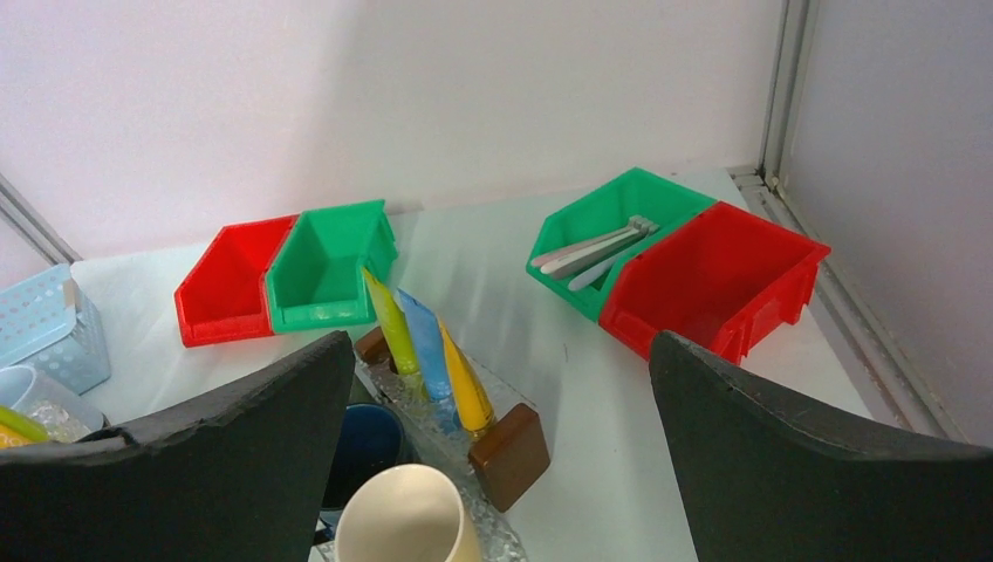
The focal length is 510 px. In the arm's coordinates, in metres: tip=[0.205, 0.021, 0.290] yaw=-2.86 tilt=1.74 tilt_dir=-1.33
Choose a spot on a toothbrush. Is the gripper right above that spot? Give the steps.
Toothbrush: at (560, 268)
Spot straight below the gripper: below the picture
Offset right in the picture ~ 0.011 m
Offset up in the picture ~ 0.309 m
Picture right, in the arm's axes = (cos(yaw), sin(yaw)) = (cos(-2.86), sin(-2.86)) = (-0.961, -0.278)
Picture up, in the arm's axes = (-sin(yaw), cos(yaw)) = (0.278, -0.961)
Move = offset right * picture right + offset up * picture up = 0.011 * (-0.961, -0.278) + 0.309 * (0.278, -0.961) = (0.075, -0.300) m
Target = tip + move = (0.205, 0.021) + (0.075, -0.300) = (0.280, -0.279) m
Distance to move = sqrt(0.075**2 + (-0.300)**2) = 0.309 m
Lined up (within 0.02 m)? 0.309 >= 0.02, so no
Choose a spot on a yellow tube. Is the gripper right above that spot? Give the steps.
Yellow tube: at (388, 310)
Spot straight below the gripper: below the picture
Offset right in the picture ~ -0.126 m
Offset up in the picture ~ 0.191 m
Picture right, in the arm's axes = (cos(yaw), sin(yaw)) = (cos(-2.86), sin(-2.86)) = (-0.961, -0.278)
Picture up, in the arm's axes = (-sin(yaw), cos(yaw)) = (0.278, -0.961)
Move = offset right * picture right + offset up * picture up = -0.126 * (-0.961, -0.278) + 0.191 * (0.278, -0.961) = (0.174, -0.149) m
Target = tip + move = (0.205, 0.021) + (0.174, -0.149) = (0.379, -0.128) m
Distance to move = sqrt(0.174**2 + (-0.149)**2) = 0.229 m
Lined up (within 0.02 m)? 0.229 >= 0.02, so no
